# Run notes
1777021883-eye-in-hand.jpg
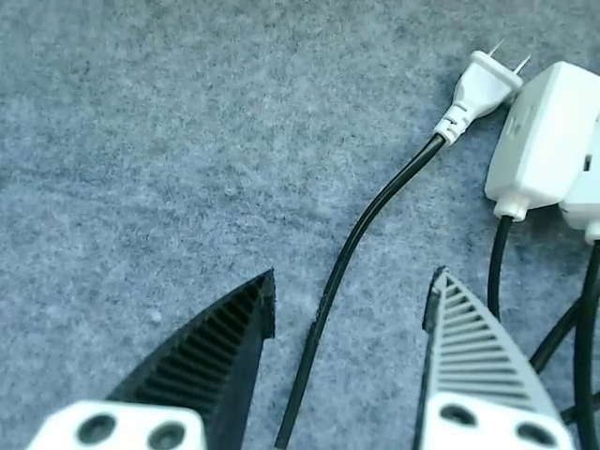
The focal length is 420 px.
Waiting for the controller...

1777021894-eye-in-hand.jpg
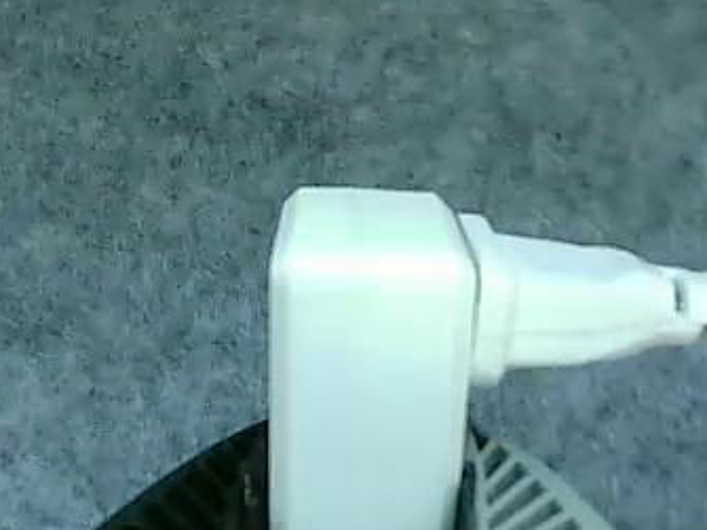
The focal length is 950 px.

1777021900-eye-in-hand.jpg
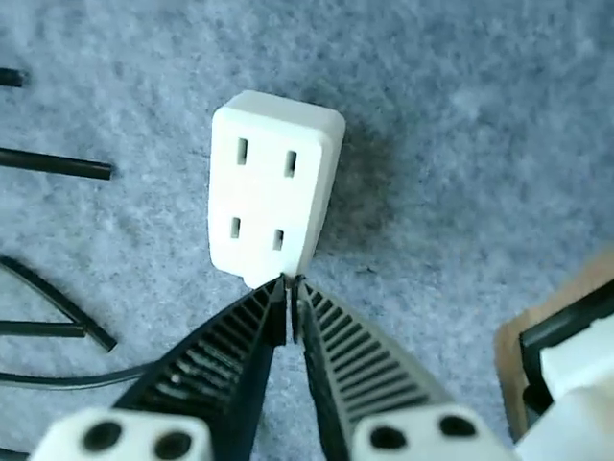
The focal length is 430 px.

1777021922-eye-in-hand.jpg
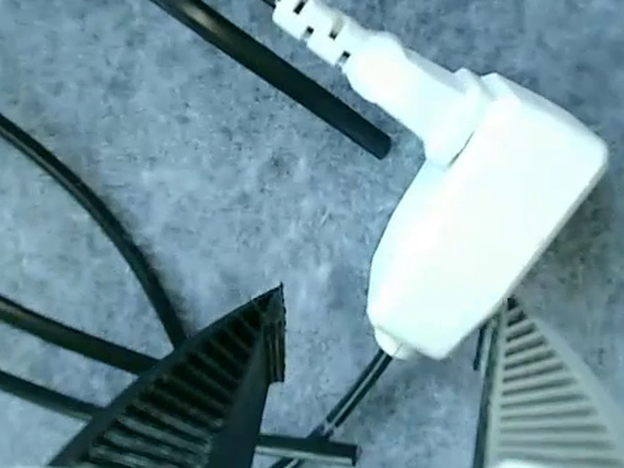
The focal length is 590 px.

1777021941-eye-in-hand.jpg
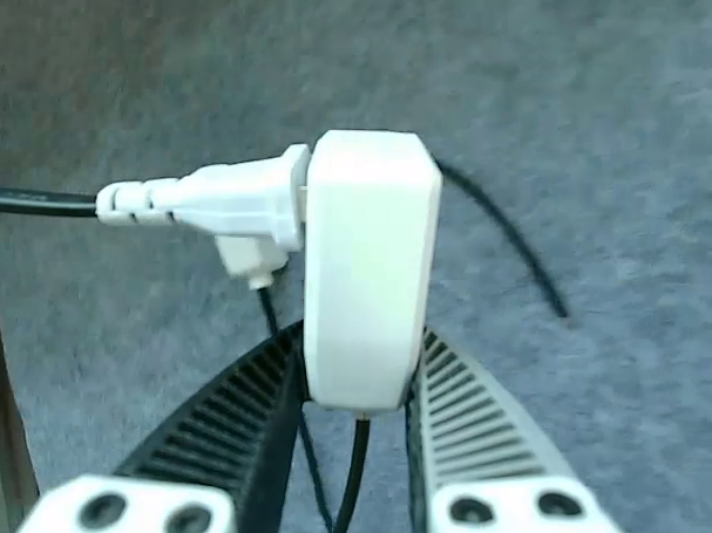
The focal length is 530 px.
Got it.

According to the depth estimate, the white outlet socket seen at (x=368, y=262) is 98 millimetres from the camera.
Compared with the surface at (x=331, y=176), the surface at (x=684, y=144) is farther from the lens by 84 millimetres.
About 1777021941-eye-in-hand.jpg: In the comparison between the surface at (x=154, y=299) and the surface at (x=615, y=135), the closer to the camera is the surface at (x=615, y=135).
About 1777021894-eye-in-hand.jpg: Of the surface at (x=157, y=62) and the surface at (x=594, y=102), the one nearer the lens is the surface at (x=594, y=102).
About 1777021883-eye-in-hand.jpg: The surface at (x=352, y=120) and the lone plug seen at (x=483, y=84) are 50 millimetres apart.
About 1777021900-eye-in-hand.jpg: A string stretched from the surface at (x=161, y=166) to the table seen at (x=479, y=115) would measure 90 millimetres.
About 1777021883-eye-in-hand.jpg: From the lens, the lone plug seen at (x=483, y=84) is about 162 millimetres away.
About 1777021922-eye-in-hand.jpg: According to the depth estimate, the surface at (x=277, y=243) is 135 millimetres from the camera.
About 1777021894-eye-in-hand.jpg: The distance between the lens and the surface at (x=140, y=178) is 195 millimetres.
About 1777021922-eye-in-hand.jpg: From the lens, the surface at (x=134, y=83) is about 129 millimetres away.
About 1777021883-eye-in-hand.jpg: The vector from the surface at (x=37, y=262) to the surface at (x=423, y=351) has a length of 147 millimetres.
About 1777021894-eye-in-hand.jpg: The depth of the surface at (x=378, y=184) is 178 millimetres.
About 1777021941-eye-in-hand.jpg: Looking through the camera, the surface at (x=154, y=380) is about 300 millimetres away.
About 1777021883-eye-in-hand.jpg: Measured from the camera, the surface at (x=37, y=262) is 161 millimetres away.
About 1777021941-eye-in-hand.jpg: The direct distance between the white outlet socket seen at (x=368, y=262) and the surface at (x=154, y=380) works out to 242 millimetres.
